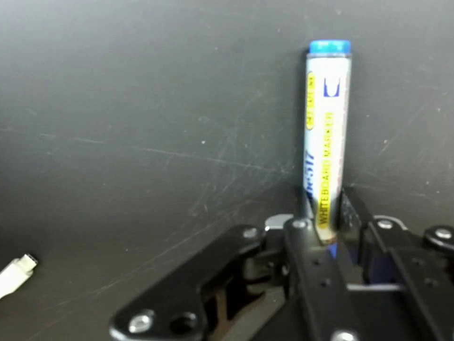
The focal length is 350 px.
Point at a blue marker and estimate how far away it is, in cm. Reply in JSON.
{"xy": [327, 132], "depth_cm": 15.1}
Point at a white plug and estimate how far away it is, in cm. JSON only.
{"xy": [8, 280], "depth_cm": 18.1}
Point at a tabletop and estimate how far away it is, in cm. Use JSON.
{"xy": [147, 94], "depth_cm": 16.3}
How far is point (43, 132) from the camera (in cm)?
16.7
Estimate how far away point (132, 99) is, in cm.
16.3
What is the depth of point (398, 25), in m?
0.156
